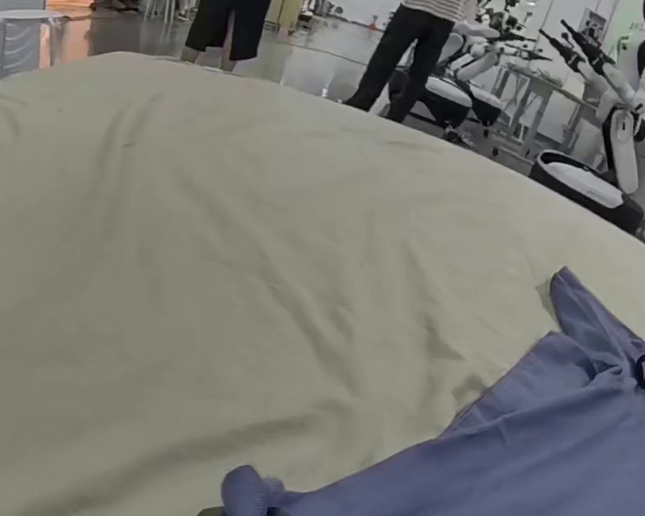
Query: How far into the scene is pixel (594, 223), counting from the camera?
Result: 0.917 m
Query: How far off is pixel (497, 512) from whoever took this picture?
Result: 0.198 m
Query: Could you estimate how far pixel (80, 68) is from the camera?
Result: 0.756 m
Query: What is the distance between the camera and pixel (81, 18)?
Result: 4.798 m
Query: How far does the camera sit from pixel (144, 172)?
Result: 0.426 m
